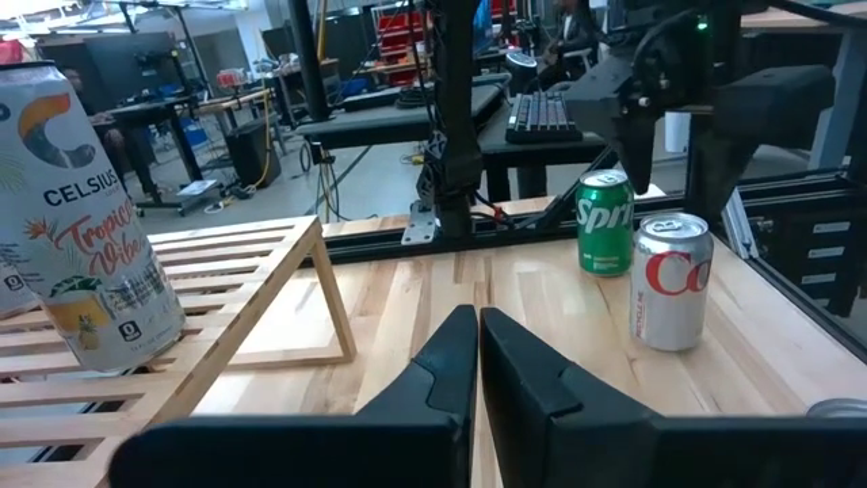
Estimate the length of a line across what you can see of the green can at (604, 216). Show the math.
Physical size ≈ 12.9 cm
Endpoints: (604, 170), (604, 275)
Size in pixels = 275 − 170 = 105 px
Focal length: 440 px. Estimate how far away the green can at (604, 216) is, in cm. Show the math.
Depth = focal length × physical size / size in pixels = 440 × 12.9 / 105 = 54.1 cm
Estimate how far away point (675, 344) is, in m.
0.41
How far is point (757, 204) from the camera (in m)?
0.62
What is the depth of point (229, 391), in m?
0.47
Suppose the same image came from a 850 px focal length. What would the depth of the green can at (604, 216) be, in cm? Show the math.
Depth = focal length × physical size / size in pixels = 850 × 12.9 / 105 = 104.4 cm
